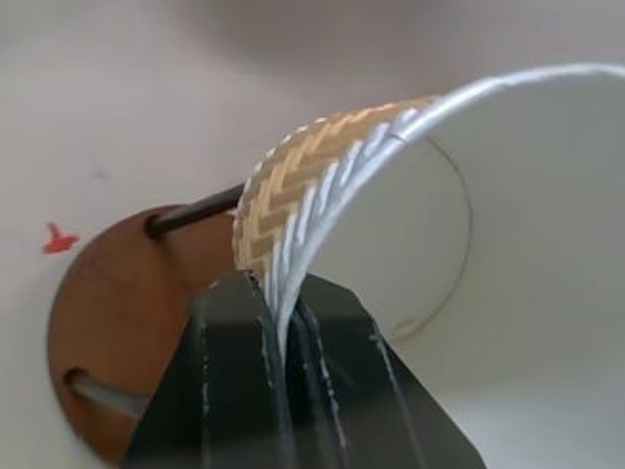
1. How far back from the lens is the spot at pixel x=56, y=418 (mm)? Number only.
267
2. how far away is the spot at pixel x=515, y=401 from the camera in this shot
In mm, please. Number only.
135
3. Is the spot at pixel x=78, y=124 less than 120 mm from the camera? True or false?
false
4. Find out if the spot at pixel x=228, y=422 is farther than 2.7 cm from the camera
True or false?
true
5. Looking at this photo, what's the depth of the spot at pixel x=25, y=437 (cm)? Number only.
26.1
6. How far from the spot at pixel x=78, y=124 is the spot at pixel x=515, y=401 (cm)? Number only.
20.7
